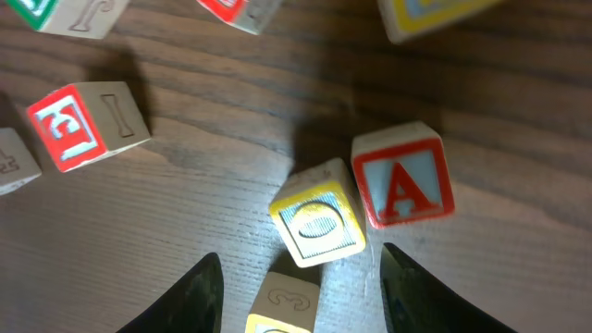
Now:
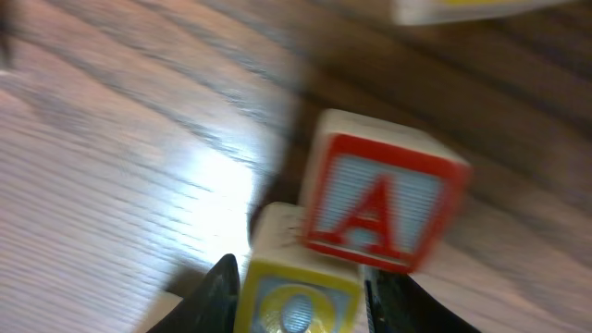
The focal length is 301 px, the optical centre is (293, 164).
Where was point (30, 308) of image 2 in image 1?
hidden
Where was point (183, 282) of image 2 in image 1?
[282, 261]
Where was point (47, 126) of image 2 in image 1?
[177, 167]
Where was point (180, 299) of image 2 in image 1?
[282, 275]
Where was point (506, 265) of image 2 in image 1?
[529, 195]
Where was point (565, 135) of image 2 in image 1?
[539, 84]
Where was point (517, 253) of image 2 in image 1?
[535, 184]
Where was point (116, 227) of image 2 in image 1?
[228, 228]
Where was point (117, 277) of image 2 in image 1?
[235, 267]
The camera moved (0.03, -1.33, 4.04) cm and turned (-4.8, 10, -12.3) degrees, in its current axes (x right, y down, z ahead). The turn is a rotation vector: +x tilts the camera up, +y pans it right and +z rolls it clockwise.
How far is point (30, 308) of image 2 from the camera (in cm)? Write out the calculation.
Same point in image 1: hidden, so can't triangulate
Estimated depth: about 12.9 cm
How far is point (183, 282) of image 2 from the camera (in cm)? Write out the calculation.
Same point in image 1: (282, 261)
Lens distortion: small
Without the rotation = (282, 261) rotated by (4.8, -10, 12.3) degrees = (212, 226)
Disparity in y = 226 - 282 = -56 px
Pixels from centre = 226 - 164 = 62 px
Depth = (focal length * move down - pixels from centre * move ahead) / disparity = (301 * (-1.33) - 62 * 4.04) / (-56) = (-400.33 - 250.48) / (-56) = -650.81 / (-56) = 11.6 cm
